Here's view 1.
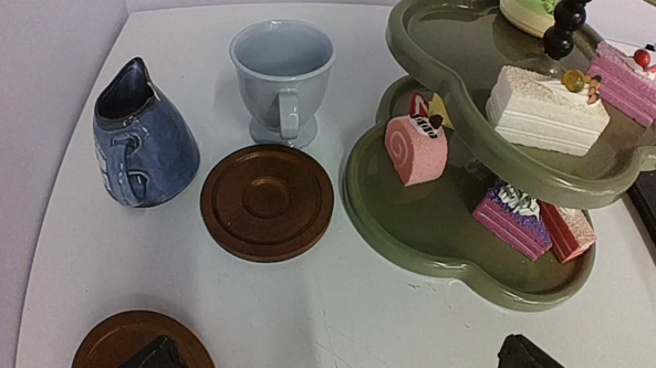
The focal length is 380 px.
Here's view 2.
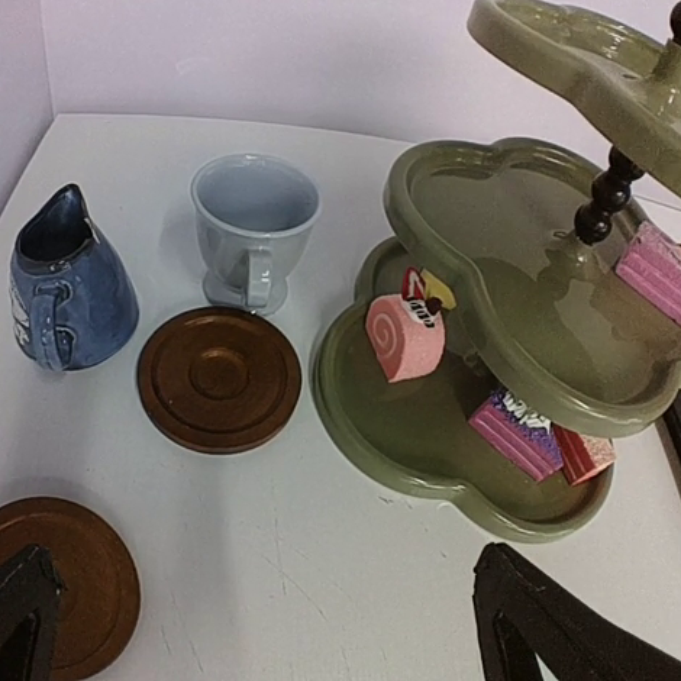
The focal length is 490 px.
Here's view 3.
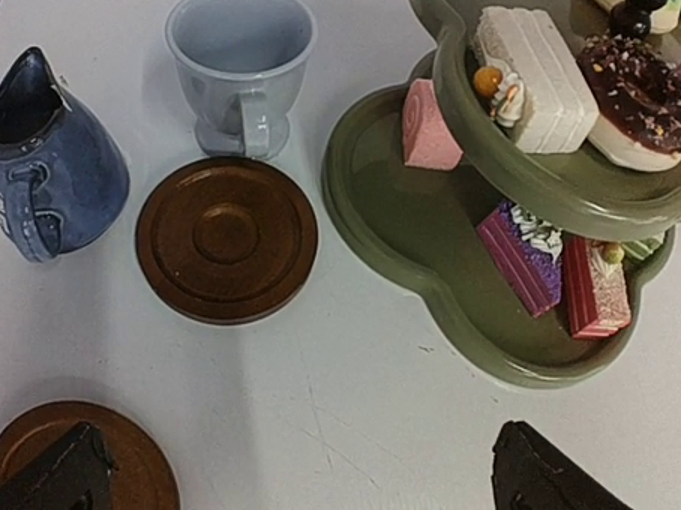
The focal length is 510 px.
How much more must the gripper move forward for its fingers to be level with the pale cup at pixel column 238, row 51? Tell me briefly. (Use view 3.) Estimated 27.2 cm.
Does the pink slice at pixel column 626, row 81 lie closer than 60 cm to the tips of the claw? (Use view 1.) yes
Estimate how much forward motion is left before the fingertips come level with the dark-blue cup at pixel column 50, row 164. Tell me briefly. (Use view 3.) About 16.7 cm, forward only.
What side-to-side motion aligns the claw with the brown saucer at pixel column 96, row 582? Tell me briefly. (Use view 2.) 9.6 cm to the left, approximately.
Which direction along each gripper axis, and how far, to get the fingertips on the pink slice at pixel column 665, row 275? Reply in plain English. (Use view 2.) To get to the pink slice at pixel column 665, row 275: 23.6 cm to the right, 1.6 cm up and 15.8 cm forward.
